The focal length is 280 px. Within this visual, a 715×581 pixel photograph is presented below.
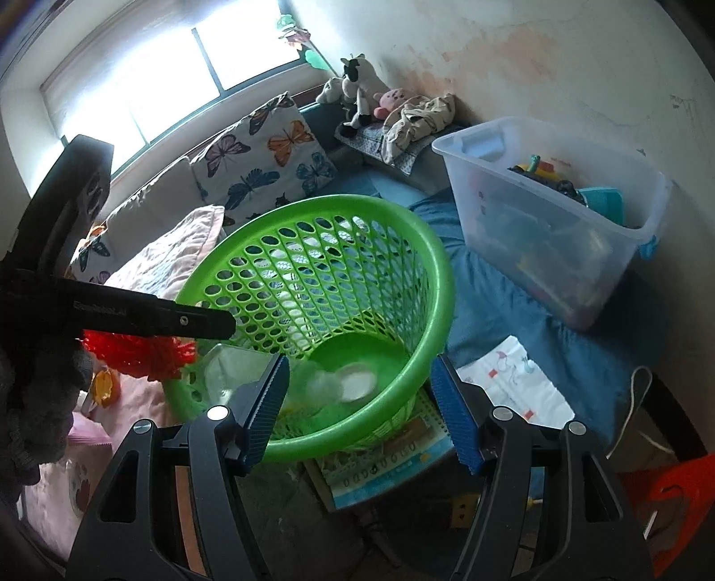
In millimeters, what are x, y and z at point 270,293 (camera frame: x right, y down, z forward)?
(-117, 7, 348)

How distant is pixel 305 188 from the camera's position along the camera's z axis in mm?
1123

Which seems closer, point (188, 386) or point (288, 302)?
point (188, 386)

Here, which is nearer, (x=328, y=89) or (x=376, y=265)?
(x=376, y=265)

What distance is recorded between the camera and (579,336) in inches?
14.54

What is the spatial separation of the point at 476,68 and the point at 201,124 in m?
1.754

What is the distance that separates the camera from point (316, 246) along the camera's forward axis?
336mm

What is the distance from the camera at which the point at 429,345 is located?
15.3 centimetres

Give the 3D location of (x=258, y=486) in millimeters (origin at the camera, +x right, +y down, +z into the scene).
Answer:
(-95, 186, 195)

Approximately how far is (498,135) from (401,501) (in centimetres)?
75.2

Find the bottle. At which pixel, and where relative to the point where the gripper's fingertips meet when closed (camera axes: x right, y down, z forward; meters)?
(344, 380), offset (-0.018, 0.063, 0.157)

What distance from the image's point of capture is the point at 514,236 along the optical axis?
0.425m

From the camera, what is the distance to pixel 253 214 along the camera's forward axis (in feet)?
3.547

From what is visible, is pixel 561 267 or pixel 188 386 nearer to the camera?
pixel 188 386

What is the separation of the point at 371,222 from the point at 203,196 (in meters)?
1.071

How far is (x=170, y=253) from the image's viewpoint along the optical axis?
0.412 metres

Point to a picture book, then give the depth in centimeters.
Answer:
(393,456), 31.6 centimeters

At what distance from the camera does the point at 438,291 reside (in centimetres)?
17.7
